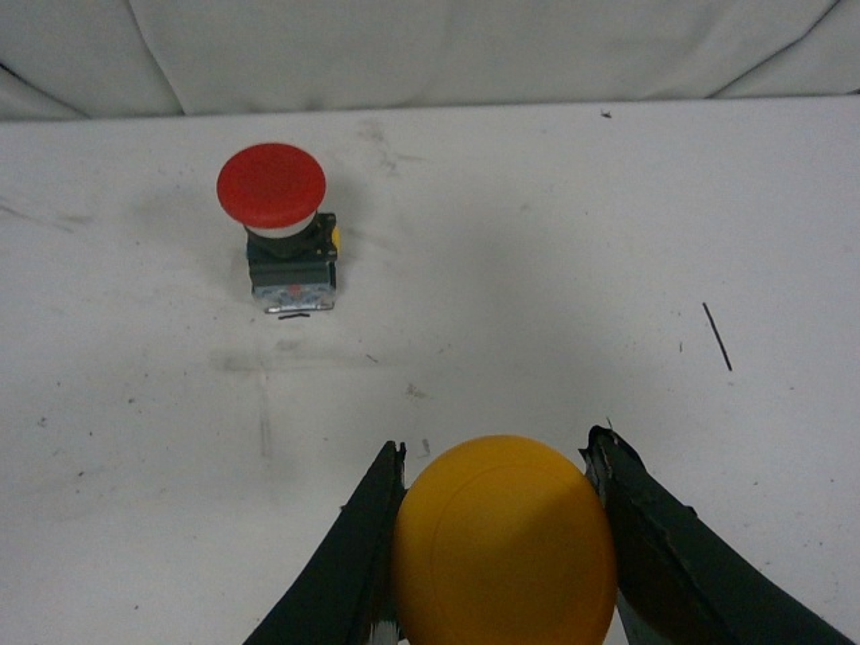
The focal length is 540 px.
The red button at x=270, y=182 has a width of 0.037 m.
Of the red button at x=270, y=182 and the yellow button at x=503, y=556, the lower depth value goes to the yellow button.
